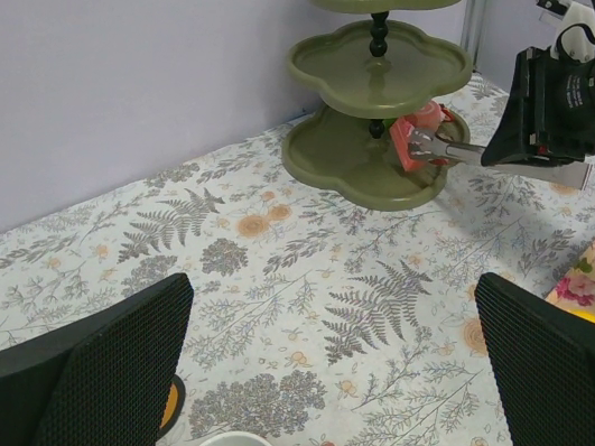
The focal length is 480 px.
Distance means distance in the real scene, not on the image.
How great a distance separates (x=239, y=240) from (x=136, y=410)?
0.52m

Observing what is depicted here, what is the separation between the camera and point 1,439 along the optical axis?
0.07 m

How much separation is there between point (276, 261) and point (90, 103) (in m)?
0.31

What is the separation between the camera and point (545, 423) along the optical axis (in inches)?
3.84

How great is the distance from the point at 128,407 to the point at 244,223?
0.54m

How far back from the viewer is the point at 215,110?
0.73 meters

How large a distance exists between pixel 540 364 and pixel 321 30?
710 mm

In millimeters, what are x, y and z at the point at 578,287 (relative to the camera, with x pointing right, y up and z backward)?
(316, -73, -512)

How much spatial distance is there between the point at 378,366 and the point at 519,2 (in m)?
0.66

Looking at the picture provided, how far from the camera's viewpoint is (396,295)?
21.22 inches

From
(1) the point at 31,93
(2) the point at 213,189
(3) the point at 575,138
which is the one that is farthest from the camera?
(2) the point at 213,189

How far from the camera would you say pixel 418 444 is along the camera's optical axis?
1.399 feet

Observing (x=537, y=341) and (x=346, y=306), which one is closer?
(x=537, y=341)

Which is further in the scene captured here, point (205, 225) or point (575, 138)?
point (205, 225)

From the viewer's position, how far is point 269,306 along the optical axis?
1.796ft

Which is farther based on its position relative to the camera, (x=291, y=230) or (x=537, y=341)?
(x=291, y=230)

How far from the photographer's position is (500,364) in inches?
4.90

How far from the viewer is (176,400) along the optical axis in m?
0.48

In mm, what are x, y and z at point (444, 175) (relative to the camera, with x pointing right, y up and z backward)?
(204, 66, -650)

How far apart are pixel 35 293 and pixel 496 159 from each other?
21.58 inches

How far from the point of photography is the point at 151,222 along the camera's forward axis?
0.66 meters

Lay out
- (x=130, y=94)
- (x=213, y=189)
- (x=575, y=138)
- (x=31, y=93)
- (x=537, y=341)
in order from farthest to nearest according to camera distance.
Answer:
(x=213, y=189) → (x=130, y=94) → (x=31, y=93) → (x=575, y=138) → (x=537, y=341)

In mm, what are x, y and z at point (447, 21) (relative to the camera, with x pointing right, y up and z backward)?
(275, 369, -853)
